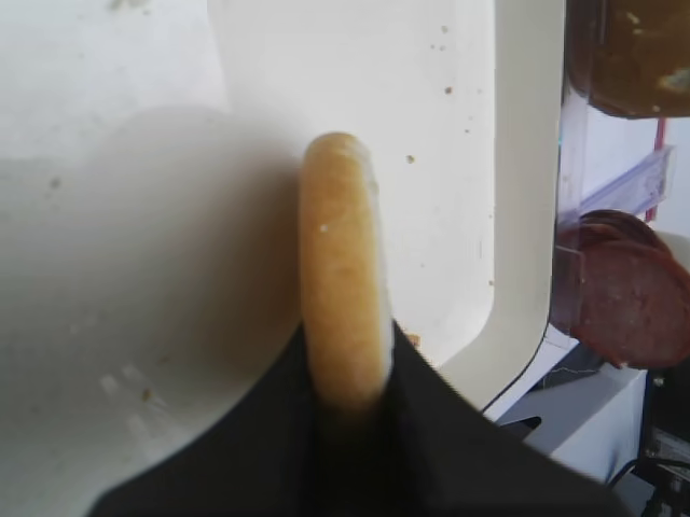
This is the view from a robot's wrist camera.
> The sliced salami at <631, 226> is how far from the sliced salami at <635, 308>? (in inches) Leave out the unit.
1.6
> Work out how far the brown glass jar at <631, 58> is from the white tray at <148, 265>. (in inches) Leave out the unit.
7.0
